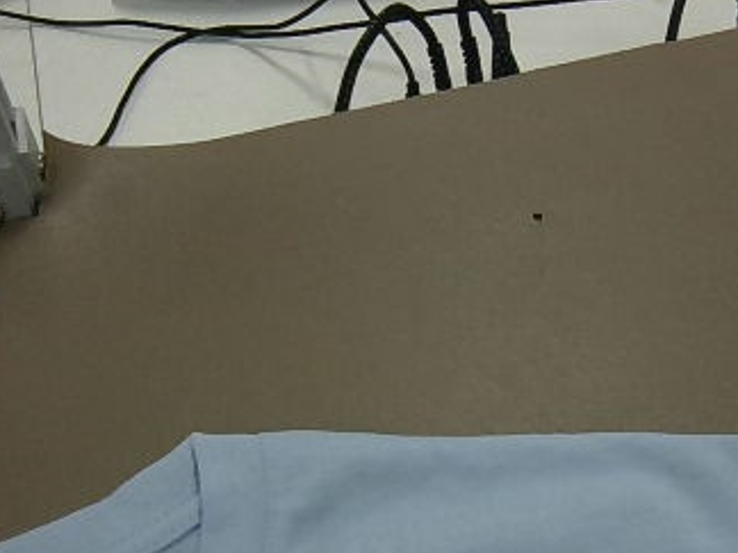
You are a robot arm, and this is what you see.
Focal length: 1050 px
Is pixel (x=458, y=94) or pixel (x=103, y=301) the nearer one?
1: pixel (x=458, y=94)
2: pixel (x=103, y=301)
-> 2
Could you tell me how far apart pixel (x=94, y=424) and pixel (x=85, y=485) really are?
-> 2.1 cm.
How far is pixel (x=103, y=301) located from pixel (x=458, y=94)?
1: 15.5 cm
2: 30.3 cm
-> 1
